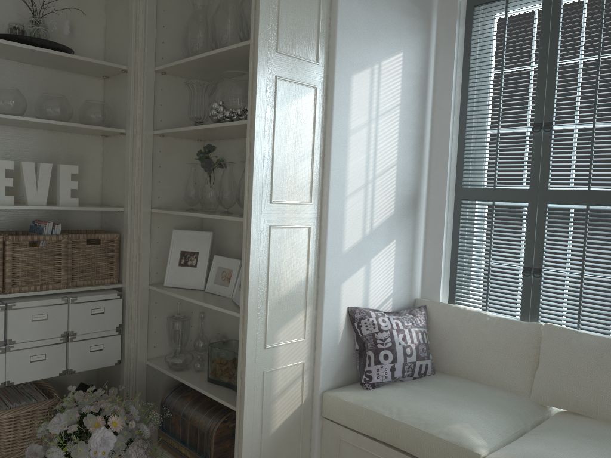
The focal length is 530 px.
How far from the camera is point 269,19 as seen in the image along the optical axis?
209 centimetres

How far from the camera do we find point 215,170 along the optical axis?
2699mm

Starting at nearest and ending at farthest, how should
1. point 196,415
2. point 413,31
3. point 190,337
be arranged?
point 196,415
point 413,31
point 190,337

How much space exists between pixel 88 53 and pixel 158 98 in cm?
53

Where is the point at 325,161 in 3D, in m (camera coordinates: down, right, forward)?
(-0.30, 0.09, 2.36)

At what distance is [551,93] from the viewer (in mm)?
2408

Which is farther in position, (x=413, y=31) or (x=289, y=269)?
(x=413, y=31)

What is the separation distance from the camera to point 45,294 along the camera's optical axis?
255cm

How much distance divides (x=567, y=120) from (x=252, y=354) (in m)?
1.72

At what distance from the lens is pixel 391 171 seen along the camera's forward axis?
105 inches

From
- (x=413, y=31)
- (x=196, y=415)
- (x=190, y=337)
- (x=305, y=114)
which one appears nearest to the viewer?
(x=305, y=114)

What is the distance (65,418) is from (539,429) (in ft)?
6.26

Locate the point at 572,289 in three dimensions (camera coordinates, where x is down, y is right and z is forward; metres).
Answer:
(0.27, 1.19, 2.36)

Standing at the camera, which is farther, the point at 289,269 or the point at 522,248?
the point at 522,248

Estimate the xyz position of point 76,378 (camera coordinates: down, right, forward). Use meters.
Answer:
(0.85, -1.30, 3.02)

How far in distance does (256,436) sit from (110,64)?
76.0 inches

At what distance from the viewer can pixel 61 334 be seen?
255 centimetres

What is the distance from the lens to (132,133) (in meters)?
2.74

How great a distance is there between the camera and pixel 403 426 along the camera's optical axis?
2.10 metres

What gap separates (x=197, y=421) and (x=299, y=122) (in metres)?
1.45

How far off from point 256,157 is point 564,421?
1642 millimetres

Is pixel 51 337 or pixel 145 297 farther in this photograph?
pixel 145 297

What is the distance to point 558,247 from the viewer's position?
94.3 inches
